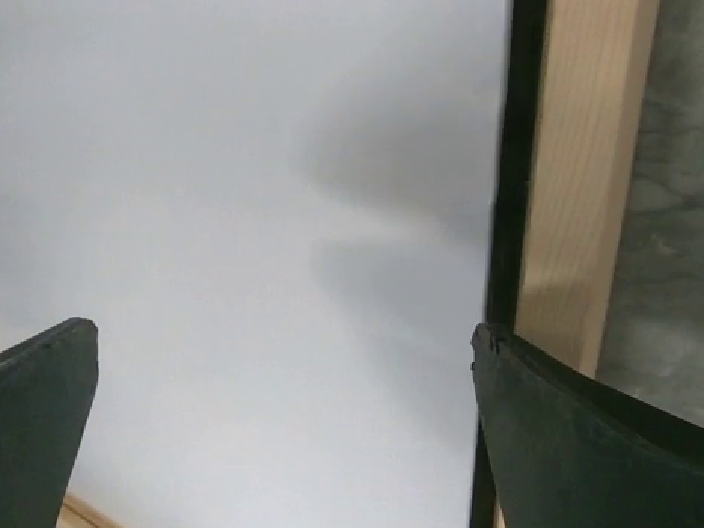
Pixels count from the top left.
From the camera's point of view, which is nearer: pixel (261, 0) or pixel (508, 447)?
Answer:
pixel (508, 447)
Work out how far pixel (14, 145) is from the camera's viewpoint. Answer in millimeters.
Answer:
approx. 283 mm
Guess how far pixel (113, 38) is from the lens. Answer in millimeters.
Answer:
approx. 220 mm
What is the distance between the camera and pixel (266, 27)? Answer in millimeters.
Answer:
approx. 185 mm
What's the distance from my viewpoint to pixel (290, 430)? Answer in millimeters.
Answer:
approx. 253 mm
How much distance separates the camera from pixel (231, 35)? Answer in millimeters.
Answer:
approx. 193 mm
